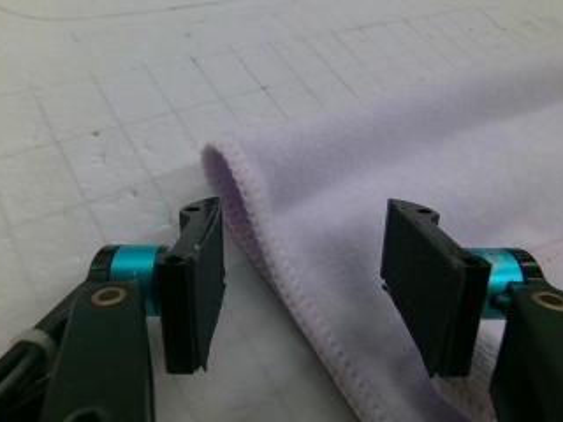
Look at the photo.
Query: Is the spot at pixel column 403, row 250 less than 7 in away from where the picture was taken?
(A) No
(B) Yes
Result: B
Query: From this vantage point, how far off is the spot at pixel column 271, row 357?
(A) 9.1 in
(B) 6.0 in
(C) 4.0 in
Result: C
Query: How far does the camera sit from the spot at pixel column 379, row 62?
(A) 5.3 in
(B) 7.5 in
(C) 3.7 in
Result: B
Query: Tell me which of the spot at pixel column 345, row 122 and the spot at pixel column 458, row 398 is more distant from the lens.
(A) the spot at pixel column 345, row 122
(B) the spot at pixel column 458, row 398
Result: A
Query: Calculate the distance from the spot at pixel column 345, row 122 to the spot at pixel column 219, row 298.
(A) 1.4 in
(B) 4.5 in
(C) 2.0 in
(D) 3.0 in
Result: D
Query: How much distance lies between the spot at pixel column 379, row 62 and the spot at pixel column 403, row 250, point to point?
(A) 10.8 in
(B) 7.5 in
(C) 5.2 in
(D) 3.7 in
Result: C
